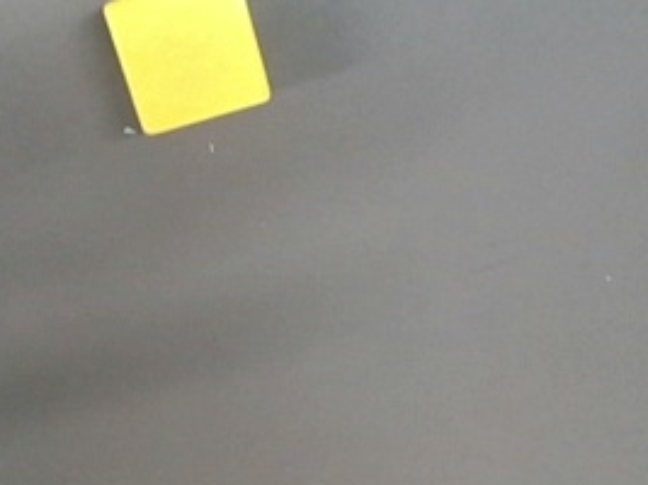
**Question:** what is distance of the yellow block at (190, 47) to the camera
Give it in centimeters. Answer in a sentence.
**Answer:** The distance between the lens and the yellow block at (190, 47) is 35.0 centimeters.

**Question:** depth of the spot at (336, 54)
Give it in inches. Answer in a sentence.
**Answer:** Seen from the camera, the spot at (336, 54) lies at a depth of 15.8 inches.

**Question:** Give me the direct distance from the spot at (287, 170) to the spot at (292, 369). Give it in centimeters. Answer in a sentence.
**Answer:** Going straight from the spot at (287, 170) to the spot at (292, 369) covers 9.4 centimeters.

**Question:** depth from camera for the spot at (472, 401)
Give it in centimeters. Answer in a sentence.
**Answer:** From where the picture was taken, the spot at (472, 401) is about 45.3 centimeters away.

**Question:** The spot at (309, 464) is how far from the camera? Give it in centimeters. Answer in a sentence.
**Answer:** The spot at (309, 464) appears at a camera distance of 45.6 centimeters.

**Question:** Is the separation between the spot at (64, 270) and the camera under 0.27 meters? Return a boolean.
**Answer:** False

